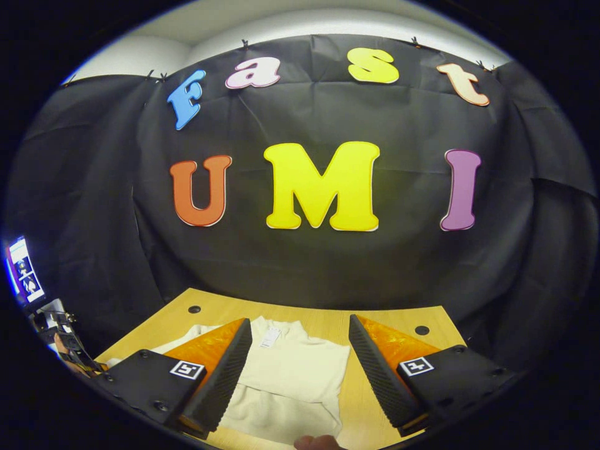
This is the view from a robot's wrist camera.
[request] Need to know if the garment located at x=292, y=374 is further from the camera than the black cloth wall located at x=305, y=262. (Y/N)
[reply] N.
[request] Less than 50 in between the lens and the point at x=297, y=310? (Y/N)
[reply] Y.
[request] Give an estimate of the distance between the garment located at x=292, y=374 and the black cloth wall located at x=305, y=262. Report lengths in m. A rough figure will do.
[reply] 0.43 m.
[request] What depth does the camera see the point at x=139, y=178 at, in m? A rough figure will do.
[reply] 0.76 m.
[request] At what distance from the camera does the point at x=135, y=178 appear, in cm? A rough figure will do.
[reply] 77 cm.
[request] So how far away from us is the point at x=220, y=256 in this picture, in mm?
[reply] 764 mm.
